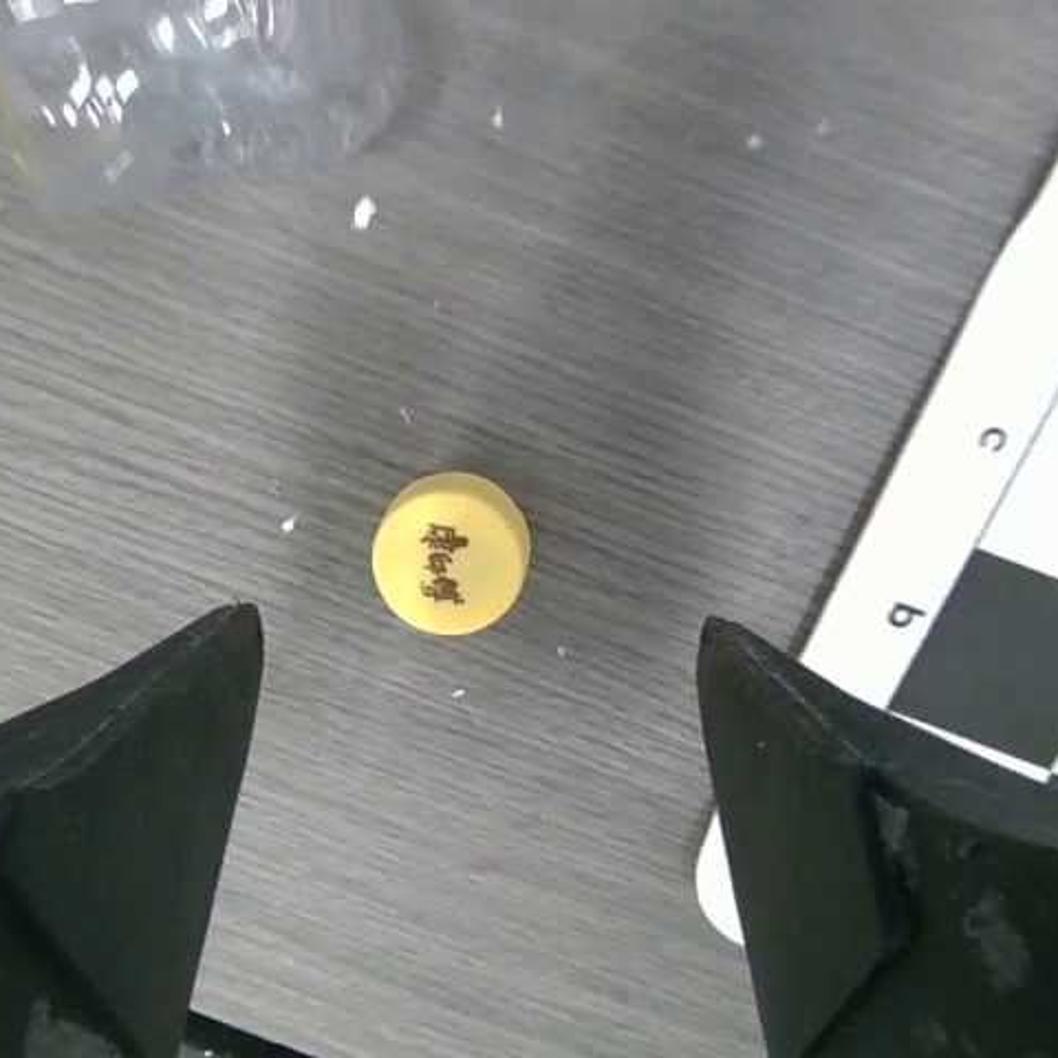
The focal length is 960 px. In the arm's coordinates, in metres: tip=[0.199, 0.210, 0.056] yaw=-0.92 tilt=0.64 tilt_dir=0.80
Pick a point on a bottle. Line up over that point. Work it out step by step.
Bottle: at (159, 93)
Going straight down, the gripper lands at: (494, 580)
Offset right in the picture ~ -0.037 m
Offset up in the picture ~ 0.076 m
Picture right, in the arm's axes = (cos(yaw), sin(yaw)) = (cos(-0.92), sin(-0.92)) = (0.606, -0.796)
Picture up, in the arm's axes = (-sin(yaw), cos(yaw)) = (0.796, 0.606)
Move = offset right * picture right + offset up * picture up = -0.037 * (0.606, -0.796) + 0.076 * (0.796, 0.606) = (0.038, 0.076) m
Goal = tip + move = (0.199, 0.210) + (0.038, 0.076) = (0.237, 0.286) m
Distance to move = sqrt(0.038**2 + 0.076**2) = 0.085 m
Lined up to begin with (within 0.02 m)? 0.085 >= 0.02, so no
